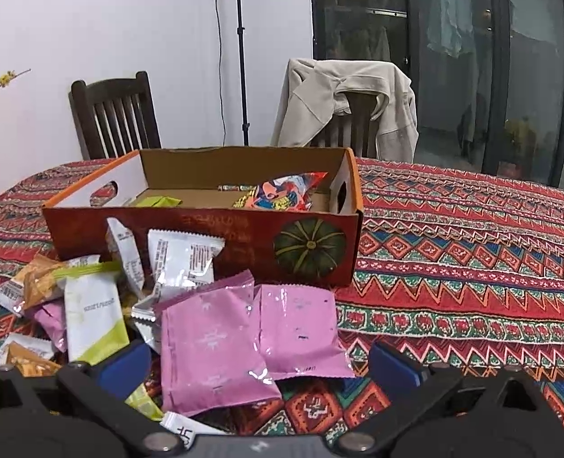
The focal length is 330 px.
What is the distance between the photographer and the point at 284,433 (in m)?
0.162

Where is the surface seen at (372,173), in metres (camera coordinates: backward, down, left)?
(-0.568, -0.099, -0.159)

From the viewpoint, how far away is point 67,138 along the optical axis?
2.609 feet

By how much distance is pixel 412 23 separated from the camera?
160.8 cm

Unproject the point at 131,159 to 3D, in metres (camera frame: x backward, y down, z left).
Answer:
(-0.471, -0.112, 0.228)

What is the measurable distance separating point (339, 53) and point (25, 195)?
1887mm

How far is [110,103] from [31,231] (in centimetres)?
69.5

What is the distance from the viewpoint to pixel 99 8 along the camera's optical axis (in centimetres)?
80.4

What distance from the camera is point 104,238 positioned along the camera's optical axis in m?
0.296

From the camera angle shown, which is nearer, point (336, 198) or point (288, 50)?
point (336, 198)

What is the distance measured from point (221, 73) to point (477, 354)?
1.805 m

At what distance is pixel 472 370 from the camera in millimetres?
193

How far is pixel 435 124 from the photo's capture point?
2.119 meters

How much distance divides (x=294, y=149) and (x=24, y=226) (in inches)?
17.38

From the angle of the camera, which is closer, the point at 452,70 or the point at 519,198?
the point at 519,198

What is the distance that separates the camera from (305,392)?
0.187m

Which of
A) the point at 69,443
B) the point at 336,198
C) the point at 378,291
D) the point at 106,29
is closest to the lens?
the point at 69,443

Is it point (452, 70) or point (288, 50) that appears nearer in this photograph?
point (288, 50)

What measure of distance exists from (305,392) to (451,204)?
39.0 centimetres

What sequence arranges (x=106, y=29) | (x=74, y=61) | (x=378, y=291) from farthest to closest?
(x=106, y=29), (x=74, y=61), (x=378, y=291)

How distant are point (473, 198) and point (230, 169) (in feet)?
1.281

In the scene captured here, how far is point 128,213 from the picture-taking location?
27.6 cm

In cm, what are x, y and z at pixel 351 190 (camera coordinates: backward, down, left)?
(-31.9, -3.8, -6.7)
